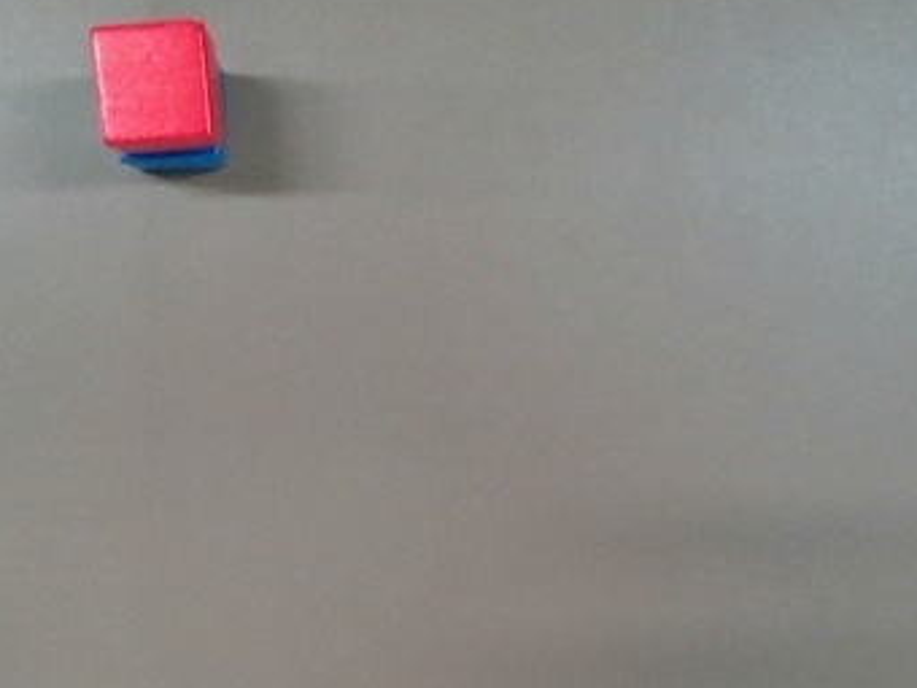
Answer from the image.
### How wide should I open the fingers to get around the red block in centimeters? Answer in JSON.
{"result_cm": 5.3}

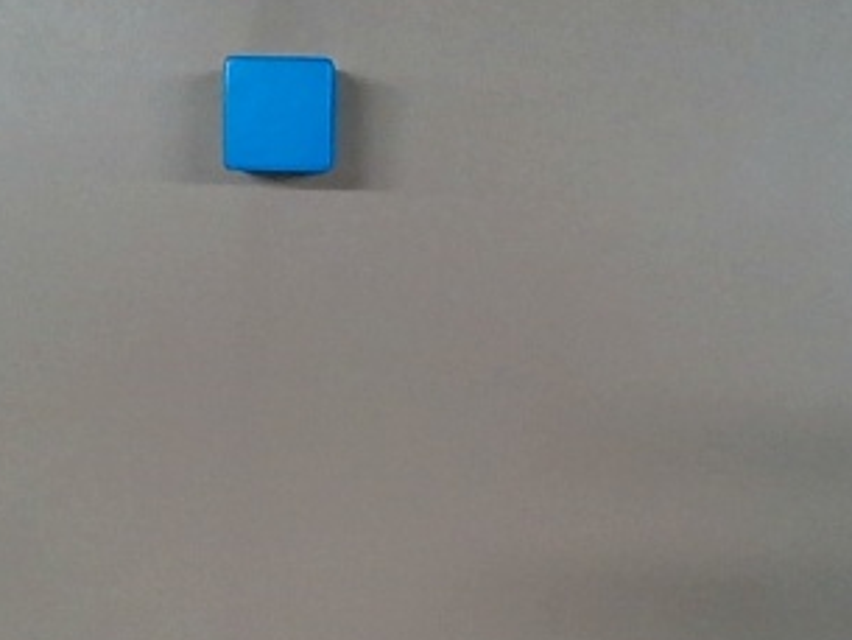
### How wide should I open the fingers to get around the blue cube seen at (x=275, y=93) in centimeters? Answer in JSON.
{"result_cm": 4.9}

